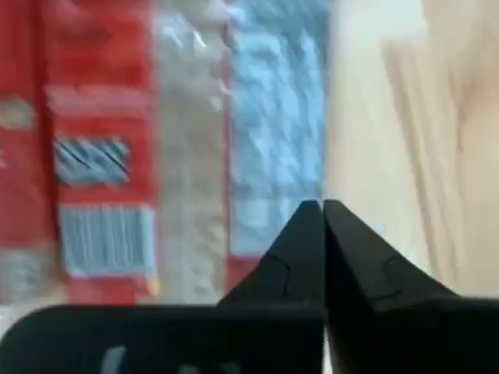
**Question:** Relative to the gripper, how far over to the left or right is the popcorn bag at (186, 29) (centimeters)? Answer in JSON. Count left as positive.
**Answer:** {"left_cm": 3.8}

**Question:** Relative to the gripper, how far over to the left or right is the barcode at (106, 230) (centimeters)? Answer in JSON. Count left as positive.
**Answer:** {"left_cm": 6.8}

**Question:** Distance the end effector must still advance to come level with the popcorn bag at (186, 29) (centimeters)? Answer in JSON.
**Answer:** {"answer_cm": 4.4}

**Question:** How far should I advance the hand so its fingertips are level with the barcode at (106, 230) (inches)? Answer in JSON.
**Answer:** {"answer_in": 1.2}

